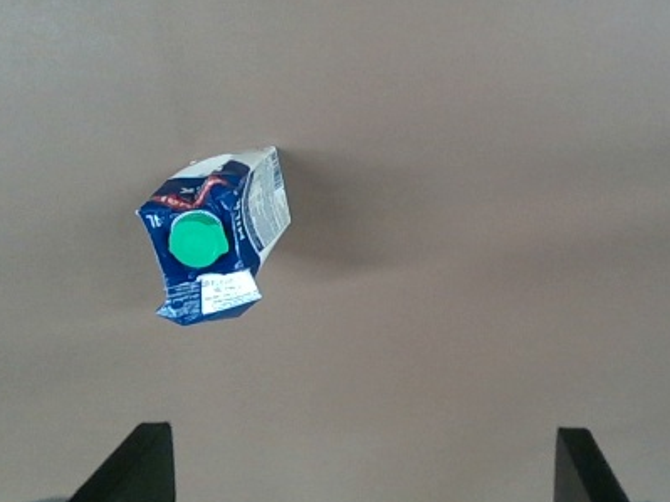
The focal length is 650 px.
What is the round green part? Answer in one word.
Cap
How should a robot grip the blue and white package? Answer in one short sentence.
Grip it gently by its sides so it isn't crushed.
Who's farther from the camera here, the surface at (x=618, y=69) or the milk @ (x=217, y=239)?
surface at (x=618, y=69)
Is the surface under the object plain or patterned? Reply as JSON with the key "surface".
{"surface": "plain"}
